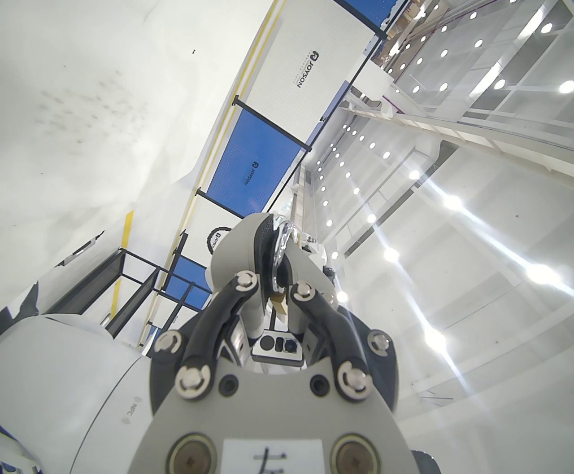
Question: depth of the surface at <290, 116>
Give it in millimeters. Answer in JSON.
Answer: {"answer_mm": 2854}

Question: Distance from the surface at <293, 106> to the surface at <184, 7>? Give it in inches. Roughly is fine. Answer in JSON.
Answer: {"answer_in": 117}

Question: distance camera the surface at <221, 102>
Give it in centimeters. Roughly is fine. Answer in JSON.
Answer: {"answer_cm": 51}

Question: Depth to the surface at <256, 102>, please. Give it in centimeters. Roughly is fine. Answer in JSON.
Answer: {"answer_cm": 280}

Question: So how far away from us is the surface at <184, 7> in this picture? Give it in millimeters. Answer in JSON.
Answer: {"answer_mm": 212}

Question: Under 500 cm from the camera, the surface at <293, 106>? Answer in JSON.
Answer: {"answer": true}

